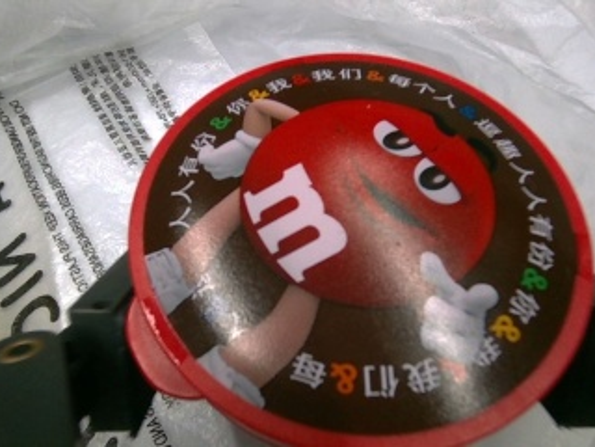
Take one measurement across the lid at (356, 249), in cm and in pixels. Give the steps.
Real size ≈ 5.8 cm
Edges: (131, 249), (590, 249)
Size in the image = 590 - 131 = 459 px
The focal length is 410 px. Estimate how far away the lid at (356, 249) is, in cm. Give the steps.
Depth = focal length * real size / size in the image = 410 * 5.8 / 459 = 5.2 cm
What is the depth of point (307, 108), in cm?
6.0
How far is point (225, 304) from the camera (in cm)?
4.7
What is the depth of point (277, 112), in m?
0.06
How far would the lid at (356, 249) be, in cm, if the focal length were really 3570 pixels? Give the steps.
Depth = focal length * real size / size in the image = 3570 * 5.8 / 459 = 45.1 cm
